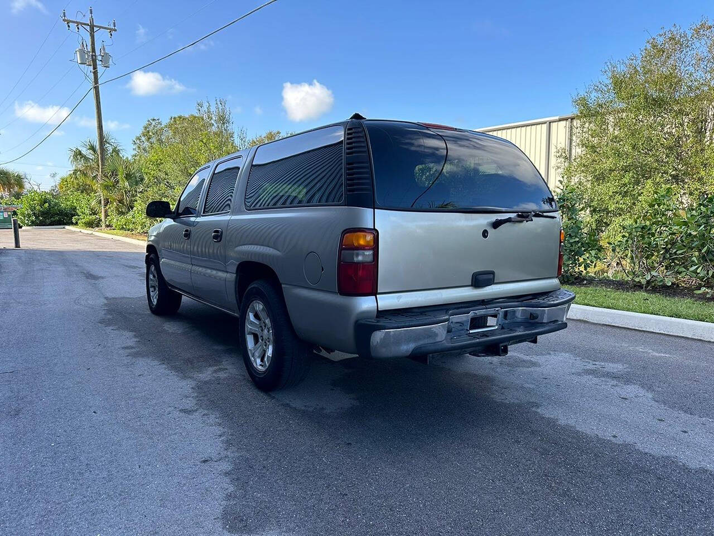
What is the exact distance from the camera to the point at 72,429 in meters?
3.35

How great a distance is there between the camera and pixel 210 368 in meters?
4.61

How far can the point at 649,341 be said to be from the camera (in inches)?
218

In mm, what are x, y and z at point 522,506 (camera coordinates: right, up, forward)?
(808, -1160, 2490)

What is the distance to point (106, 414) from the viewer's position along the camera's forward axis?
3.59 m

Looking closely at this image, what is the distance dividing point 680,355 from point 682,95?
10362 millimetres

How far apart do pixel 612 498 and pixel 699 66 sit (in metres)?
13.6

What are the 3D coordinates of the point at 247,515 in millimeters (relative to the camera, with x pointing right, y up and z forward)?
(-520, -1170, 2426)

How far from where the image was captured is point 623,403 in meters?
3.80

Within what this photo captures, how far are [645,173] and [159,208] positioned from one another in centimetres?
1213

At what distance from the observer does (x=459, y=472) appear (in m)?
2.82

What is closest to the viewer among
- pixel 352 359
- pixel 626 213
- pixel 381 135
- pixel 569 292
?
pixel 381 135

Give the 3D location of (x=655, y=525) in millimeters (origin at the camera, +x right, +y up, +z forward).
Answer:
(1364, -1178, 2342)

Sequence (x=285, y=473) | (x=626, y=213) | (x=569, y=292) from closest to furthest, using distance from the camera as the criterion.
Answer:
(x=285, y=473) < (x=569, y=292) < (x=626, y=213)

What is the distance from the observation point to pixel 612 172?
13391 mm

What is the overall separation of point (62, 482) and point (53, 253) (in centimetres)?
1630

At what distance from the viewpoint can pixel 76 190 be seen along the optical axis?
154ft

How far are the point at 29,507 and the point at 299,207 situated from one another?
227 cm

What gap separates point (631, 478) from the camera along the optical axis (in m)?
2.76

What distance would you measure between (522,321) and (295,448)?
1779mm

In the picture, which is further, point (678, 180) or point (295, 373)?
point (678, 180)

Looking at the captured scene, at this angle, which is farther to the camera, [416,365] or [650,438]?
[416,365]
